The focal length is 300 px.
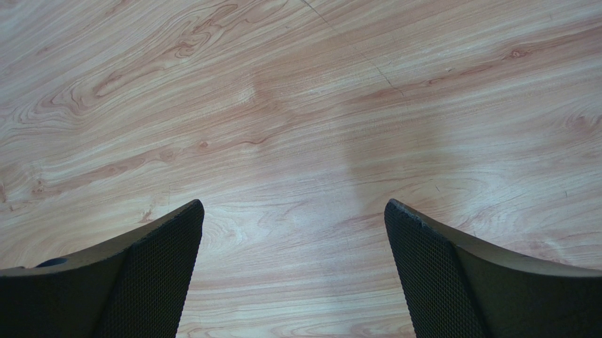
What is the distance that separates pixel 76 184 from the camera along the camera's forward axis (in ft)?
1.223

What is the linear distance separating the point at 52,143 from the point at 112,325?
419mm

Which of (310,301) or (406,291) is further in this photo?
(310,301)

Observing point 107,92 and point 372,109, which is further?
point 107,92

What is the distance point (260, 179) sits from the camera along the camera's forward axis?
0.275m

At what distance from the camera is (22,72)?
1.330ft

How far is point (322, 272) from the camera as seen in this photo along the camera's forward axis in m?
0.256

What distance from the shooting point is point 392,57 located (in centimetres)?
22.9

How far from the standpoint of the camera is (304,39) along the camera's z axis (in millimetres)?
254

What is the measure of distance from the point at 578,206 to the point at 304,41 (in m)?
0.225

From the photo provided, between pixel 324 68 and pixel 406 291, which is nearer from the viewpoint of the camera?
pixel 406 291

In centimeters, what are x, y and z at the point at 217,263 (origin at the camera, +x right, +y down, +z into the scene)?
(-7.8, 9.3, 29.7)

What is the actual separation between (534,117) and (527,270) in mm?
181

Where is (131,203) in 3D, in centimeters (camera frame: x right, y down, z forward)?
(-18.5, 4.0, 33.8)

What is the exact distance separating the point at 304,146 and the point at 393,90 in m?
0.083

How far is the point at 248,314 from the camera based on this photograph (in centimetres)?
28.6

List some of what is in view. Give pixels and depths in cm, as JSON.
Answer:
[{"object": "table", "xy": [282, 106], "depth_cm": 26.4}]

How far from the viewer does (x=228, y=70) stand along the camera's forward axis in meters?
0.284
